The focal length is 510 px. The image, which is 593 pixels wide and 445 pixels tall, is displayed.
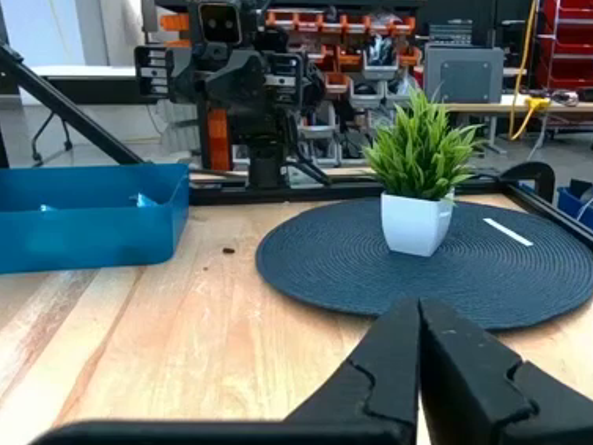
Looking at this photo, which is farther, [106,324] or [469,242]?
[469,242]

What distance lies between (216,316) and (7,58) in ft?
1.528

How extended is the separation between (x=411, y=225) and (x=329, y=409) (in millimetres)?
499

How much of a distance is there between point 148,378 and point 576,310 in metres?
0.366

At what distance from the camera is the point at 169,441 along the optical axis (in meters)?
0.036

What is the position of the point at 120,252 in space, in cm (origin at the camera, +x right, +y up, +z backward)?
(-18.1, -3.2, -56.4)

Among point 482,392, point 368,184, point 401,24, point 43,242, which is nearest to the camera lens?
point 482,392

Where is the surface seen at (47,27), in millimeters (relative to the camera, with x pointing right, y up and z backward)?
(-2006, 1595, -4498)

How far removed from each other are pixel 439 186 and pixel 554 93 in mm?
2521

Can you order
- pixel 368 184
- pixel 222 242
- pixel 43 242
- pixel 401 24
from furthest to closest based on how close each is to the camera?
1. pixel 401 24
2. pixel 368 184
3. pixel 222 242
4. pixel 43 242

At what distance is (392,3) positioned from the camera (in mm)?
2257

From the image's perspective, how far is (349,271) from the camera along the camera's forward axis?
527 mm

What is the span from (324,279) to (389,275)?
0.214 feet

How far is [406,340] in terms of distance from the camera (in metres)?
0.080

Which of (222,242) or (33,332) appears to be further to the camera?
(222,242)

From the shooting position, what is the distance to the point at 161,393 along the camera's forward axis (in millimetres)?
370

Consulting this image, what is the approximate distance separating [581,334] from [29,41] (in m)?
5.014

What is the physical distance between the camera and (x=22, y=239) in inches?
21.64

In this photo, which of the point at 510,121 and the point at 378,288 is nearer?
the point at 378,288

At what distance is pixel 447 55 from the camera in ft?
7.523

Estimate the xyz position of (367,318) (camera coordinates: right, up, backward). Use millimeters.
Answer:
(63, -84, -444)

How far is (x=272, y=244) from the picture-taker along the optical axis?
1.978 feet

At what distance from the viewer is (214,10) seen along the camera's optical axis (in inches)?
22.16
